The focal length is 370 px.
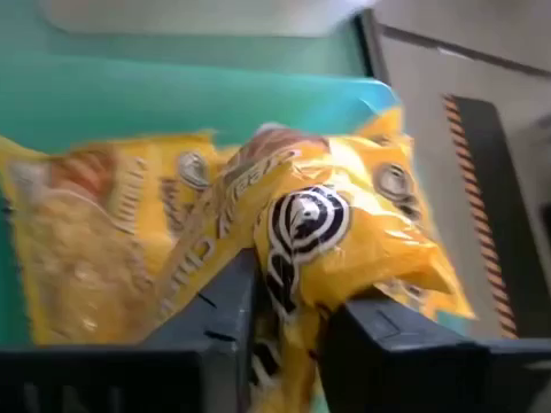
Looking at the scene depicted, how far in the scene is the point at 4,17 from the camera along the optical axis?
21.1 centimetres

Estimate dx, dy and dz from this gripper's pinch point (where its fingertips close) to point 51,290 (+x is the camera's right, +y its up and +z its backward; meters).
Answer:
(-0.102, -0.018, -0.047)

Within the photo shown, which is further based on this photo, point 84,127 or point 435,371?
point 84,127

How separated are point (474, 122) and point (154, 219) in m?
2.219

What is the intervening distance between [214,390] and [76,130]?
218 mm

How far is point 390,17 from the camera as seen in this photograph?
6.210ft

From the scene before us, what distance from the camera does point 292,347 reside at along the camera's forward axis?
80 millimetres

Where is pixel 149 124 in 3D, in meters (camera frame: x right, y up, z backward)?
(-0.082, 0.054, -0.239)

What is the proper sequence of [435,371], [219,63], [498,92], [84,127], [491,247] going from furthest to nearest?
[498,92] > [491,247] > [219,63] > [84,127] > [435,371]

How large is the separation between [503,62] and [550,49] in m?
0.754

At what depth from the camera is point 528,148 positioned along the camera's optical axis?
7.427 feet

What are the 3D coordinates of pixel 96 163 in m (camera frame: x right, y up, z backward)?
(-0.087, 0.021, -0.176)

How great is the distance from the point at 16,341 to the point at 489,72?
104.53 inches

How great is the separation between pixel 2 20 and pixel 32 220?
0.453 feet

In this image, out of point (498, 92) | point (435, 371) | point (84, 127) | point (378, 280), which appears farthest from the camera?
point (498, 92)

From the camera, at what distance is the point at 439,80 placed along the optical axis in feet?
6.468

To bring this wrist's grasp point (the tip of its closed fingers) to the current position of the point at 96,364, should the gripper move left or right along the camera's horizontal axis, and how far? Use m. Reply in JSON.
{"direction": "left", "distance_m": 0.020}

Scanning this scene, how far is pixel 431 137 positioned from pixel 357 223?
6.237 ft

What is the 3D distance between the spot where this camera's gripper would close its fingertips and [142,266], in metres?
0.085

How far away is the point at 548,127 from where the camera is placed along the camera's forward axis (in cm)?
245.8

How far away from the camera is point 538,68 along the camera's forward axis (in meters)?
2.634

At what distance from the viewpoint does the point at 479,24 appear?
7.727 ft

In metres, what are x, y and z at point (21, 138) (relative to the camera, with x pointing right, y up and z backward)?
(-0.143, 0.039, -0.200)

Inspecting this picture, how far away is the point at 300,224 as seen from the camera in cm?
8.2

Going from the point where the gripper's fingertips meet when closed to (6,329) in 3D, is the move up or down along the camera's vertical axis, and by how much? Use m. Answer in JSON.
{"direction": "down", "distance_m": 0.042}

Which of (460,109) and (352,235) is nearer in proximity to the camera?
(352,235)

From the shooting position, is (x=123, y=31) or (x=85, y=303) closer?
(x=85, y=303)
